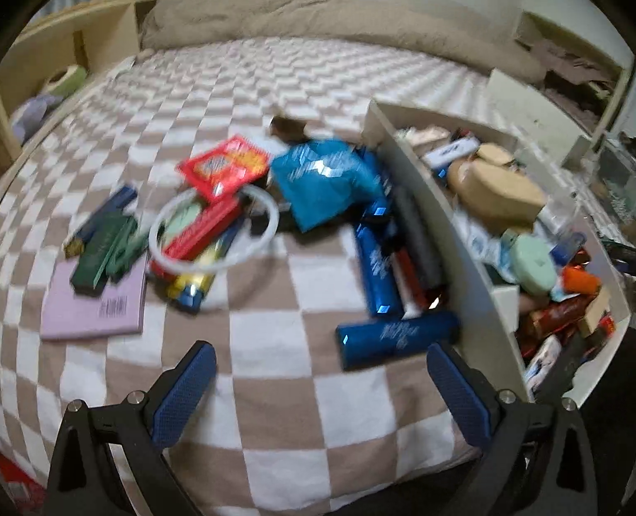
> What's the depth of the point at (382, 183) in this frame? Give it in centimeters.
19.3 cm
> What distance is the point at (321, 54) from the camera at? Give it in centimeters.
50.1 cm
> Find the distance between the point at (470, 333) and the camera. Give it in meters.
0.128 m
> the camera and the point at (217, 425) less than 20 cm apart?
yes
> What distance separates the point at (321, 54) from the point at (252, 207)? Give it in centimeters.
59.5 cm
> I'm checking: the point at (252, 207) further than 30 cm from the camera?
no
